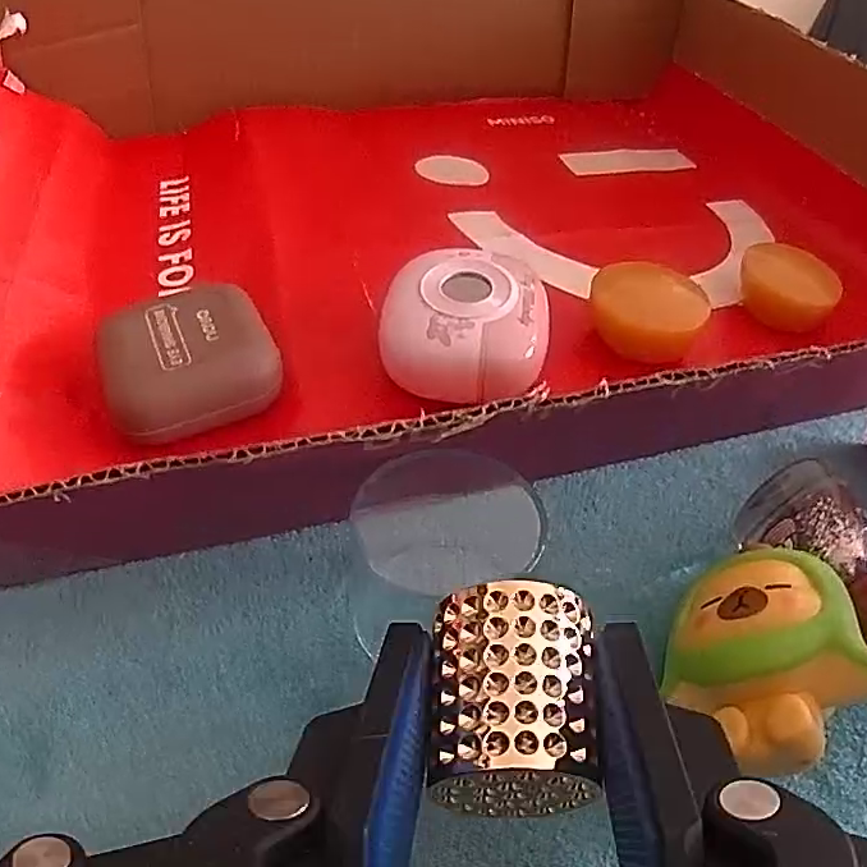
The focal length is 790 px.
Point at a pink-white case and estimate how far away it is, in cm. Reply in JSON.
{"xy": [467, 326], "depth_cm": 20.1}
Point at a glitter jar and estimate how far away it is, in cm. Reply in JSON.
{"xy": [810, 515], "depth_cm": 17.2}
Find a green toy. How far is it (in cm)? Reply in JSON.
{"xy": [771, 663], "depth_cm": 13.5}
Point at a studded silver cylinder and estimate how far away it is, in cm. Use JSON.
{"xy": [512, 701], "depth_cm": 10.5}
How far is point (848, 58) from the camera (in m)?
0.281
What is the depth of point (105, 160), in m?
0.303
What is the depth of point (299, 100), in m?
0.348
